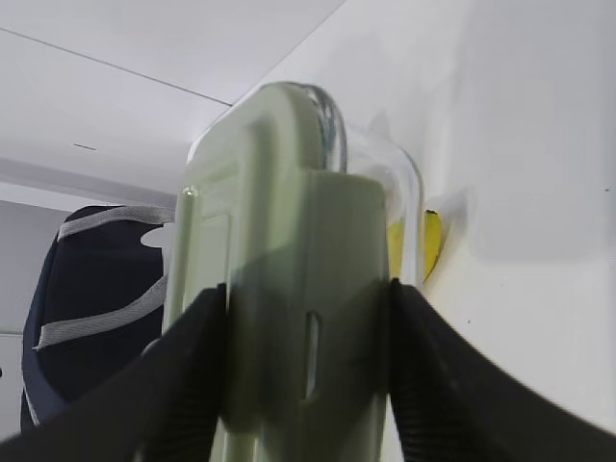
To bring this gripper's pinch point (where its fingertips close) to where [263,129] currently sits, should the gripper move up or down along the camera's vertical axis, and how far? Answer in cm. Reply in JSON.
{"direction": "up", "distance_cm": 4.7}

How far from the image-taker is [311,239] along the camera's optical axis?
9.9cm

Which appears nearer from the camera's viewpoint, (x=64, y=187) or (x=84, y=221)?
(x=84, y=221)

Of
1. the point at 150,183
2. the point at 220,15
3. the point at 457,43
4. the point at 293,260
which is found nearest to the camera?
the point at 293,260

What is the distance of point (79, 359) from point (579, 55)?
0.376 metres

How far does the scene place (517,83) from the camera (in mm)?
293

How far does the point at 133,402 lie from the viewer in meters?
0.070

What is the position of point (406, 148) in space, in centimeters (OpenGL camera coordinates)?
(7.5, 5.0, -37.0)

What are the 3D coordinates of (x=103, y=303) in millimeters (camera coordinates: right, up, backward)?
(-163, -71, -374)

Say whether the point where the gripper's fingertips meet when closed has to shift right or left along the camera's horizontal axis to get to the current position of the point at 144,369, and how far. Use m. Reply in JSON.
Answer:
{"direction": "left", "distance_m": 0.027}

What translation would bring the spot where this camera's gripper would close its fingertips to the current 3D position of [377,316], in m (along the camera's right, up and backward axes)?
(0.016, 0.003, 0.017)

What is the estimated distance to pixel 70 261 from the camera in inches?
15.49

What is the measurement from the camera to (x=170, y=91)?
0.761 m

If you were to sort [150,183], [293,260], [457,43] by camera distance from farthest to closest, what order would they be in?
[150,183]
[457,43]
[293,260]

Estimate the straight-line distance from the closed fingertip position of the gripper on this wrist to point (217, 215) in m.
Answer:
0.043

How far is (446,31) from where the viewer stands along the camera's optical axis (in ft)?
1.180

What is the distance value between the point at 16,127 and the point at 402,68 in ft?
2.904

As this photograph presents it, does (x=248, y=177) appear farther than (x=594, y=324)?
No

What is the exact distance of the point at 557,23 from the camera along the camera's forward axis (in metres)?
0.277

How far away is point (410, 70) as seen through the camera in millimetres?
387

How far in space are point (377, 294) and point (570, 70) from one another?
0.226m

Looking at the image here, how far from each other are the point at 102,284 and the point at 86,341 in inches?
2.03

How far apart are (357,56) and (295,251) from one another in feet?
1.328

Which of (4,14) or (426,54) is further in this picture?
(4,14)

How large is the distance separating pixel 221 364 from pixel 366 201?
0.048 meters

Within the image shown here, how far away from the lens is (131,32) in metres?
0.610

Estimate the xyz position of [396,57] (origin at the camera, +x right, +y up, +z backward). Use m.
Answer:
(0.074, 0.135, -0.410)
